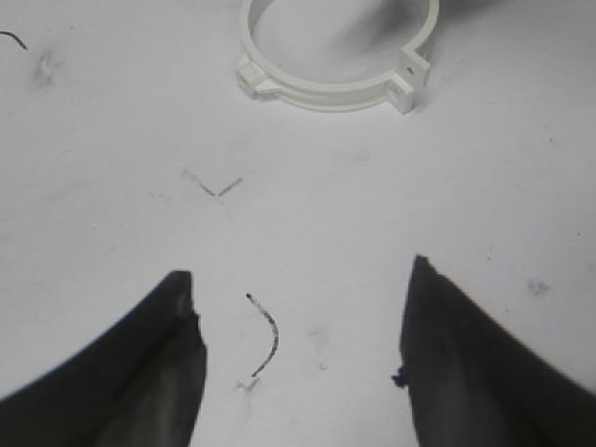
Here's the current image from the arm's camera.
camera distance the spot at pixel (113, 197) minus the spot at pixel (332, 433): 60mm.
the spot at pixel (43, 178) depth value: 368mm.
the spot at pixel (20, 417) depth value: 73mm.
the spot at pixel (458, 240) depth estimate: 343mm.
